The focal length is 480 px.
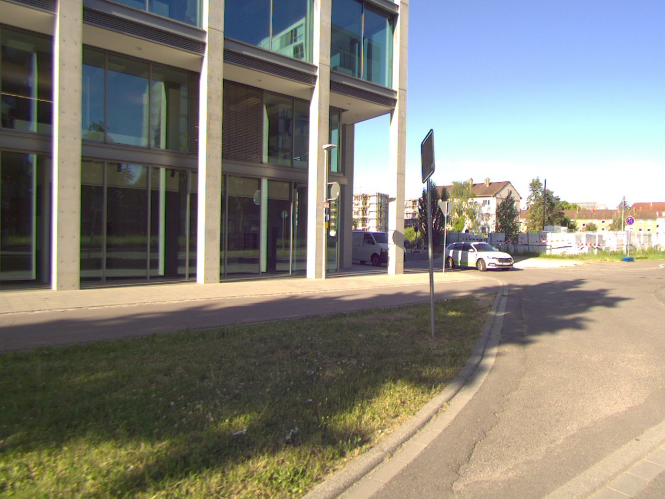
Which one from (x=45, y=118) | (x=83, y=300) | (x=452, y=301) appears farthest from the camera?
(x=45, y=118)

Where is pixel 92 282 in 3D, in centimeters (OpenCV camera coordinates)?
(-707, 93, 1487)

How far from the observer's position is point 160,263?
17.9m

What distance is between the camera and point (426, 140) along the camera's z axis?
767cm

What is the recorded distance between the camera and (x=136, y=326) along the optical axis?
8.50 metres

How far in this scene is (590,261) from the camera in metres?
28.1

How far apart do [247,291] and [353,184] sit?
1134 cm

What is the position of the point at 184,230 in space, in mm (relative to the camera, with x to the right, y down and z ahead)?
(-4905, -633, 16497)

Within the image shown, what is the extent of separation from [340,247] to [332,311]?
34.6 ft

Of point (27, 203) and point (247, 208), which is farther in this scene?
point (247, 208)

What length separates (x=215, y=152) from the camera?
14895mm

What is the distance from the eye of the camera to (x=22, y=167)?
13.7 m

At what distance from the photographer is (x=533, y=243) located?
35.7 metres

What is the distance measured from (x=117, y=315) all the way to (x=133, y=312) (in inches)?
14.5

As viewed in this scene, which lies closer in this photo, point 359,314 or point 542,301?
point 359,314

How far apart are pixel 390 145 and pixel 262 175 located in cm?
562

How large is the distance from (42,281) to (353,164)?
1339cm

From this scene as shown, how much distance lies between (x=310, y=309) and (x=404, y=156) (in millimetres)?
11079

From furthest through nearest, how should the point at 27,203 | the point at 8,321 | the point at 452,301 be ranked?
the point at 27,203 > the point at 452,301 > the point at 8,321

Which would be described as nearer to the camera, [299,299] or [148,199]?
[299,299]

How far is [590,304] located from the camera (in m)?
11.0

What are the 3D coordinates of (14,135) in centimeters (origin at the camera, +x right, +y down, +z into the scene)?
(-843, -293, 1346)

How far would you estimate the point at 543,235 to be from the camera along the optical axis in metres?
34.9
